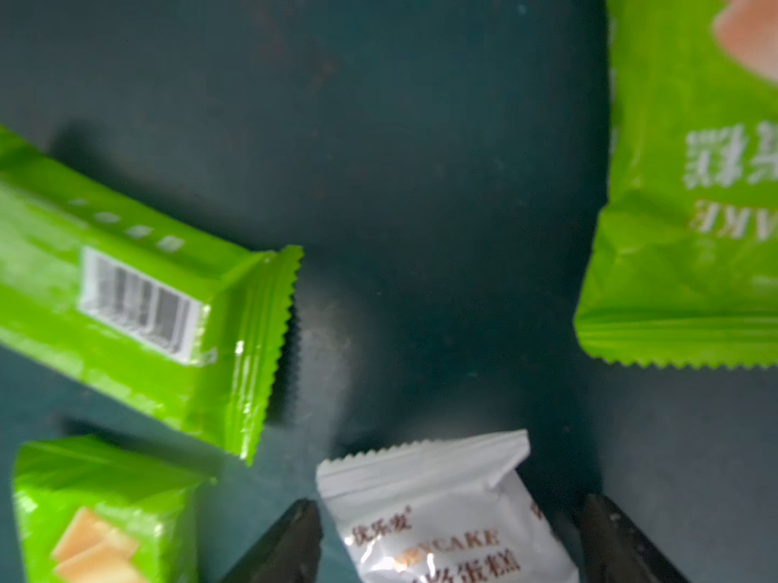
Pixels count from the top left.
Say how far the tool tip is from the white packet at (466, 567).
2.4 centimeters
